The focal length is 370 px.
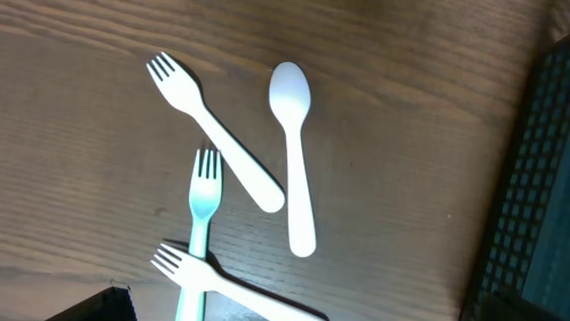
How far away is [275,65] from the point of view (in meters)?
0.31

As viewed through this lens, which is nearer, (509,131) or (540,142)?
(540,142)

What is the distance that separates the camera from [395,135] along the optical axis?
0.31 m

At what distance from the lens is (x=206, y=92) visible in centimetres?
31.4

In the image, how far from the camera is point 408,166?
312 millimetres

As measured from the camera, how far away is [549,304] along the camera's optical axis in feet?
0.99

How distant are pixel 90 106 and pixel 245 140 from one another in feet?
0.43

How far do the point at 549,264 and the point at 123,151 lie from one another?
374 millimetres

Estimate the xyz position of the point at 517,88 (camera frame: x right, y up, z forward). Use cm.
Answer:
(20.0, 6.2, 31.2)

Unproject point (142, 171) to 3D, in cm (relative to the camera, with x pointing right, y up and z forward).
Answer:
(-11.8, -0.9, 31.3)

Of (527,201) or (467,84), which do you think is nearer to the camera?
(527,201)

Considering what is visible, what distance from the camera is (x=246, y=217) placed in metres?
0.31

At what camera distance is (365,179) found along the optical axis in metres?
0.31

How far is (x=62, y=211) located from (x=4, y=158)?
0.06m

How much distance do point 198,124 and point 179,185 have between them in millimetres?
53

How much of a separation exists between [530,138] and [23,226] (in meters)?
0.41

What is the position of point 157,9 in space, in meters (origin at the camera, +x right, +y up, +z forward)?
(-0.105, 0.124, 0.316)

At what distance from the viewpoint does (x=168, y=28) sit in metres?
0.32

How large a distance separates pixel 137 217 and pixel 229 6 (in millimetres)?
191

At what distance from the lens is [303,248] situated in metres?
0.31

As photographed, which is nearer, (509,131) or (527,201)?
(527,201)
